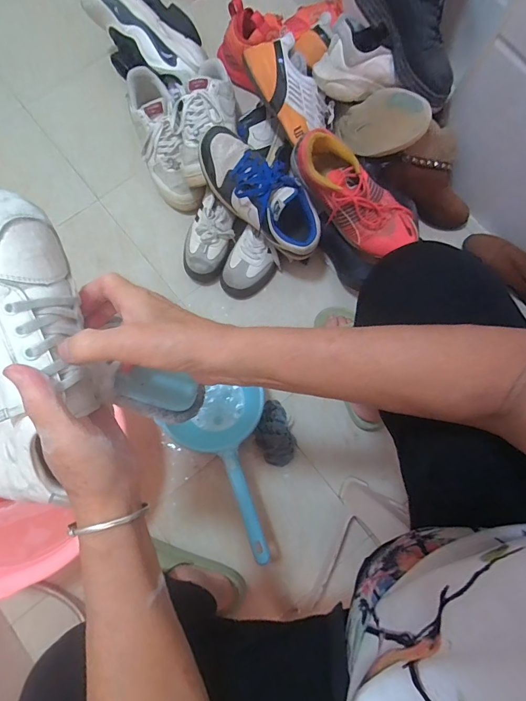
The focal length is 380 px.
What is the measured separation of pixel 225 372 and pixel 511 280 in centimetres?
77.6

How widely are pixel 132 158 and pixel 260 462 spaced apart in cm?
72.7

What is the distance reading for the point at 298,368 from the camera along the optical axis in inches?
10.22

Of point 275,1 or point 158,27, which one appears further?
point 275,1

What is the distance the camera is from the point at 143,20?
79.3 centimetres

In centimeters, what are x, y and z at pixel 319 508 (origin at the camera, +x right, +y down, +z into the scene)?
(11.1, 30.7, 74.4)

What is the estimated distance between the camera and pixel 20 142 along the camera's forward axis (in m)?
0.870

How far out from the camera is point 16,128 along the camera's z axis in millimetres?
877

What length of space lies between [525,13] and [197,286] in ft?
2.262

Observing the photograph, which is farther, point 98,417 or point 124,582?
point 98,417

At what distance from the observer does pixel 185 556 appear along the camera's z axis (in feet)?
2.272

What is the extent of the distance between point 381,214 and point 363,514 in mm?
520

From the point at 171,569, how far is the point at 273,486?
230 mm

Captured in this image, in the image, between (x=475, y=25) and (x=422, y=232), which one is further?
(x=422, y=232)

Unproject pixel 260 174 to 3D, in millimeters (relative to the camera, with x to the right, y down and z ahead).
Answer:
(-5, -306, 667)

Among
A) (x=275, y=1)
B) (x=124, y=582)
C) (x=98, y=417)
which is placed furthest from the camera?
(x=275, y=1)

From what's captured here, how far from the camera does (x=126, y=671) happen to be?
0.763ft

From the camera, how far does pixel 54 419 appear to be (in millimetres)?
233

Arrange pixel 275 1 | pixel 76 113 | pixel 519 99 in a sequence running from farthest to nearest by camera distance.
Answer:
pixel 275 1 > pixel 76 113 > pixel 519 99

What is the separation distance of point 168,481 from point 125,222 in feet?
1.829

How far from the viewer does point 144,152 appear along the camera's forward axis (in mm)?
807

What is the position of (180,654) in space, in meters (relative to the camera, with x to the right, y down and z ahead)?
(-0.055, 0.202, 0.255)

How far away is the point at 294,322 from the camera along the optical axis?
0.817 m
